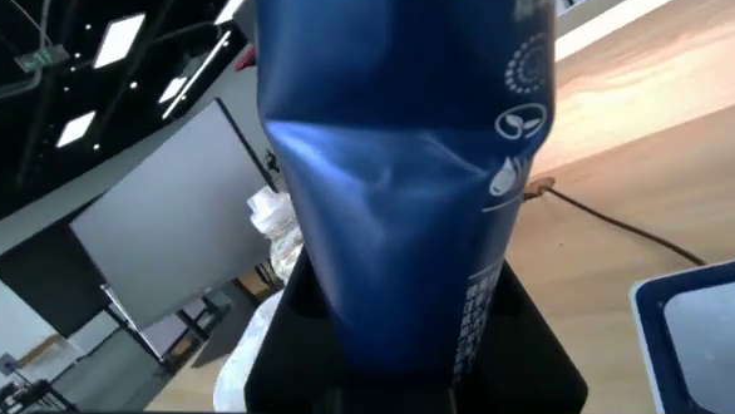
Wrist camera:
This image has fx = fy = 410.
Query: How far from the camera would you say pixel column 221, row 254 is?
a. 0.214 m
b. 0.791 m
c. 0.411 m
Result: b
Query: Does pixel column 43, row 9 fall at a range of less than 1 m from the camera?
a. No
b. Yes
Result: a
Query: does pixel column 631, row 114 exceed 1 m in distance from the camera
a. Yes
b. No
Result: b
Query: what depth is pixel column 704, row 247 at
a. 0.160 m
b. 1.478 m
c. 0.335 m
d. 0.704 m
Result: c
Query: Is it more than 0.44 m from the camera to pixel column 706, row 365?
a. Yes
b. No
Result: b
Query: Can you see whether pixel column 605, row 382 or pixel column 733, row 59 is farther from the camera?
a. pixel column 605, row 382
b. pixel column 733, row 59
Result: b
